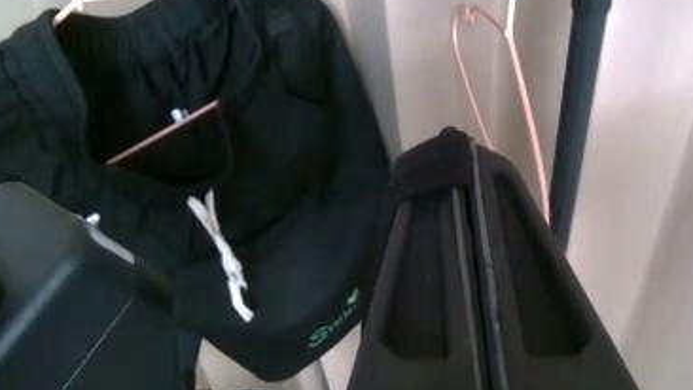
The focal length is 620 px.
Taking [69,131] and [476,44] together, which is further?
[476,44]

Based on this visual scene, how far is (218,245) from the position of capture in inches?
22.17

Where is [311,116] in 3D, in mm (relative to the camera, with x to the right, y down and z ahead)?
(-32, -77, 616)

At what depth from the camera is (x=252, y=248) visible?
681mm

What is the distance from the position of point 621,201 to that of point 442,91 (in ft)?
0.832

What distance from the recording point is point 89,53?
512 millimetres

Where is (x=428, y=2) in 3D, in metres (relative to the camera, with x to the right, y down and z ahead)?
(0.077, -0.176, 0.560)

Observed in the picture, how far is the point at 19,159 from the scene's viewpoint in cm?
49.0

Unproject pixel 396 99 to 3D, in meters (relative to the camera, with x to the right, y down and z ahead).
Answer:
(0.053, -0.096, 0.620)

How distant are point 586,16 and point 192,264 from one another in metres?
0.412

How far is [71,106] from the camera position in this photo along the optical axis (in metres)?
0.472

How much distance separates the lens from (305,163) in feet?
2.117

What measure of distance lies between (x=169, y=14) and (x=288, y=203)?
0.229 meters

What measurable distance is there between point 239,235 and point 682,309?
585 mm

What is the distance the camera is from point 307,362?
0.798 meters

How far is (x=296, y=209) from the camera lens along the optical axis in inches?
27.53

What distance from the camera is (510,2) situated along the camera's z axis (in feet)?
1.809

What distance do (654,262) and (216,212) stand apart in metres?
0.575

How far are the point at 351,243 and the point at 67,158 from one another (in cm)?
32.8

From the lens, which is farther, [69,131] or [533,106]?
[533,106]
